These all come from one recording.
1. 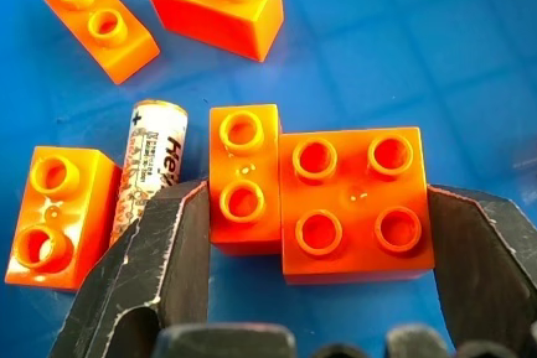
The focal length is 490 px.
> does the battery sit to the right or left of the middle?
Left
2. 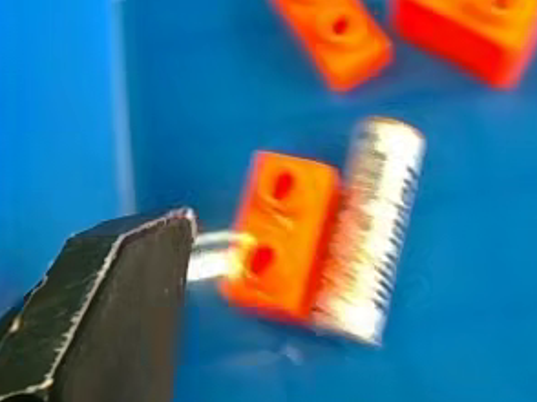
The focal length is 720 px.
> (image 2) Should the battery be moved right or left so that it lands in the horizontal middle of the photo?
Left
